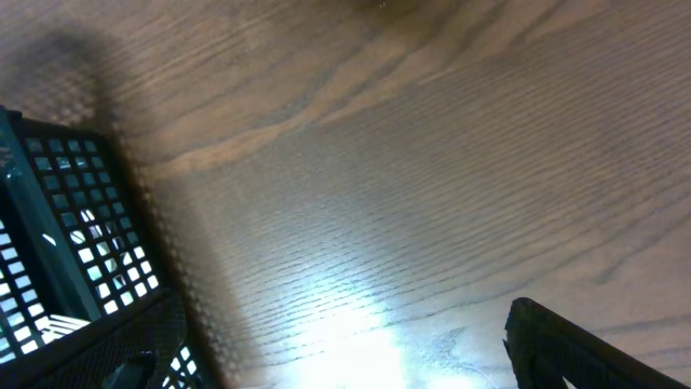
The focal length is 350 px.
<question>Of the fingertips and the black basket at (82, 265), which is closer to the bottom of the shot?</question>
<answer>The fingertips.</answer>
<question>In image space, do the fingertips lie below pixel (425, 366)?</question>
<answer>No.</answer>
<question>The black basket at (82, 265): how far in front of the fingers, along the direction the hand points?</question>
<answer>9.5 cm.</answer>
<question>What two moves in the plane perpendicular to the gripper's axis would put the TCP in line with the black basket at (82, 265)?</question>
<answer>15.4 cm left, 5.3 cm down.</answer>
